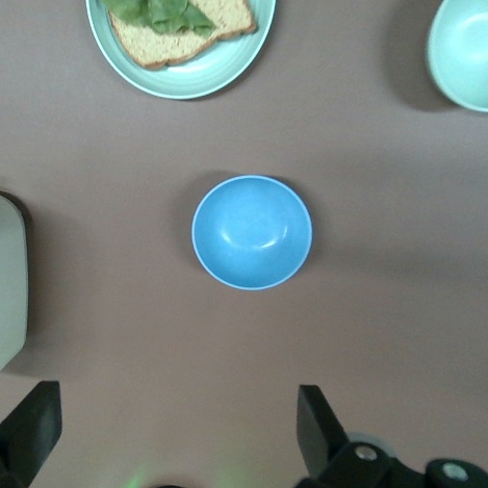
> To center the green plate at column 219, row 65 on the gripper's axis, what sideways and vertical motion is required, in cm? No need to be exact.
3 right, 25 up
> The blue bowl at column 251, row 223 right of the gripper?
Yes.
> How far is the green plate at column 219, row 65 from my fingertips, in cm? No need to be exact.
39
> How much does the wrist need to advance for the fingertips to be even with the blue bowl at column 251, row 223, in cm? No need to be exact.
34
